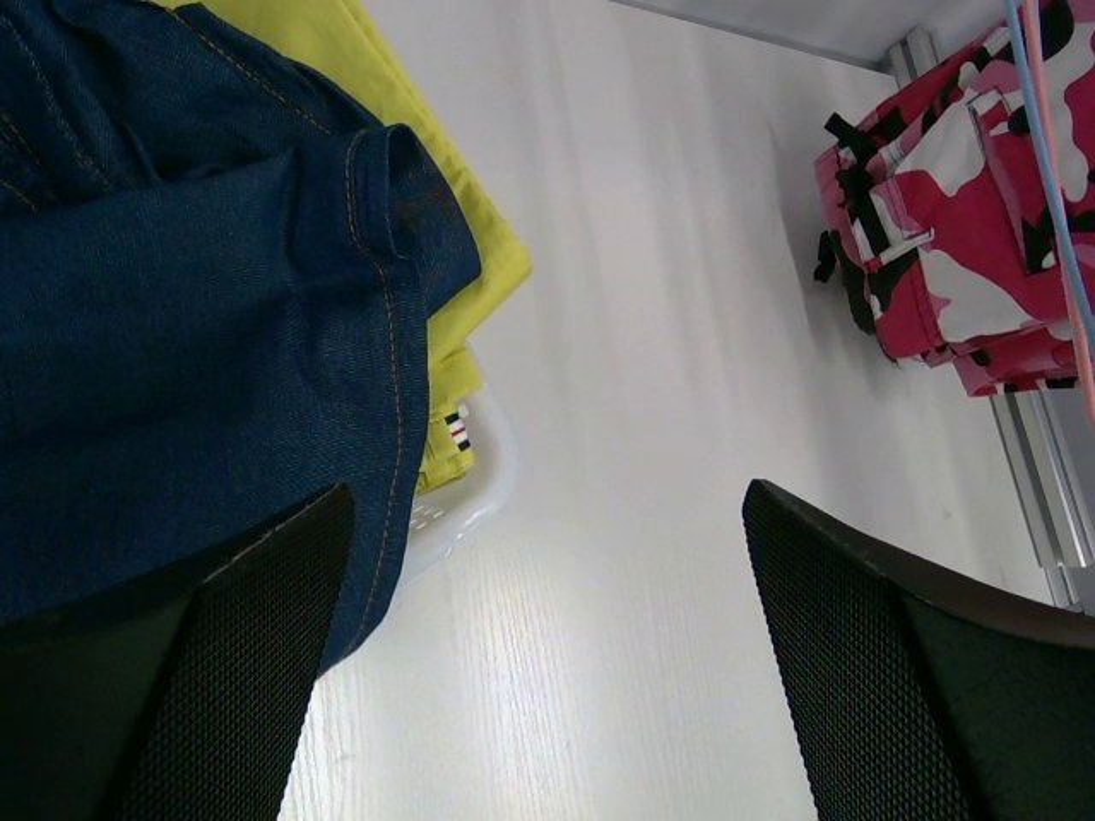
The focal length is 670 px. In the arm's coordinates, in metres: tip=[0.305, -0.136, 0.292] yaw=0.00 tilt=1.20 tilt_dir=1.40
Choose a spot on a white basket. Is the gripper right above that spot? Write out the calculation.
White basket: pixel (447, 513)
Spot straight below the gripper: (400, 551)
Error right in the image ≈ 0.027 m
Error up in the image ≈ 0.021 m
Image right, in the arm's axes = (cos(yaw), sin(yaw)) = (cos(0.00), sin(0.00)) = (1.000, 0.000)
Image up, in the arm's axes = (-sin(yaw), cos(yaw)) = (0.000, 1.000)
Move = error right · image right + error up · image up = 0.027 · (1.000, 0.000) + 0.021 · (0.000, 1.000) = (0.027, 0.021) m
Goal = tip + move = (0.305, -0.136) + (0.027, 0.021) = (0.332, -0.115) m
Distance to move = √(0.027² + 0.021²) = 0.034 m
Lined up (within 0.02 m)? 0.034 ≥ 0.02, so no
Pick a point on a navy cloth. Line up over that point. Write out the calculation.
Navy cloth: pixel (230, 252)
Spot straight below the gripper: (400, 551)
Error right in the image ≈ -0.080 m
Error up in the image ≈ 0.115 m
Image right, in the arm's axes = (cos(yaw), sin(yaw)) = (cos(0.00), sin(0.00)) = (1.000, 0.000)
Image up, in the arm's axes = (-sin(yaw), cos(yaw)) = (0.000, 1.000)
Move = error right · image right + error up · image up = -0.080 · (1.000, 0.000) + 0.115 · (0.000, 1.000) = (-0.080, 0.115) m
Goal = tip + move = (0.305, -0.136) + (-0.080, 0.115) = (0.225, -0.021) m
Distance to move = √((-0.080)² + 0.115²) = 0.140 m
Lined up to begin with (within 0.02 m)? 0.140 ≥ 0.02, so no
